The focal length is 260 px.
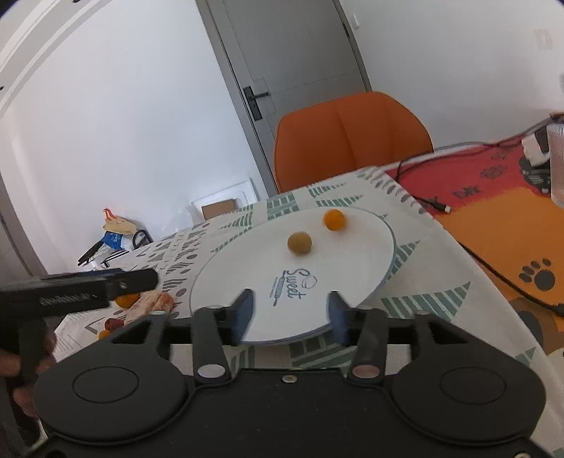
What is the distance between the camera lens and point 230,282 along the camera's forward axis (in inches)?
11.22

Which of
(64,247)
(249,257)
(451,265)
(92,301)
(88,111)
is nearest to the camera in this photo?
(92,301)

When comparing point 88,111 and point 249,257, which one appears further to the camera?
point 88,111

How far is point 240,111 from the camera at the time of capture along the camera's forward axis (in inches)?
60.13

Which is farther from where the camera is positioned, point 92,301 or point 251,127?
point 251,127

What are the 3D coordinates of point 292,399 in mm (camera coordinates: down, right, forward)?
(35, 1, 48)

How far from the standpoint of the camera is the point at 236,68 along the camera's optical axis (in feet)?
4.599

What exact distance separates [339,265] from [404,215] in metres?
0.112

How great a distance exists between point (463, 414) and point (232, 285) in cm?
26.7

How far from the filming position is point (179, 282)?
0.352 metres

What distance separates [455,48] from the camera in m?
0.576

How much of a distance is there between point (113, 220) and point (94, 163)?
18.84 inches

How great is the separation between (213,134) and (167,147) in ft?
1.119

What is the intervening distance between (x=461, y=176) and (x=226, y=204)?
1.561 m

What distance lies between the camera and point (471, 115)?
677 millimetres

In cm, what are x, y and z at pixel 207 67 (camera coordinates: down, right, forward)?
(-106.7, -52.7, 139.2)

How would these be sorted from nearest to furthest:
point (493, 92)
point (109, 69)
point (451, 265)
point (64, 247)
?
point (451, 265)
point (493, 92)
point (109, 69)
point (64, 247)

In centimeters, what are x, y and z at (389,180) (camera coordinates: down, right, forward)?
(-8.3, 15.6, 38.6)

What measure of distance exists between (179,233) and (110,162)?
1.595 metres

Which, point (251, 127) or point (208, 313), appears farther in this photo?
point (251, 127)

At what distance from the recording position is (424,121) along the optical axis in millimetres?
1028

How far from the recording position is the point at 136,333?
7.5 cm

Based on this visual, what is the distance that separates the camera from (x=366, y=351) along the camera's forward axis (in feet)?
0.216
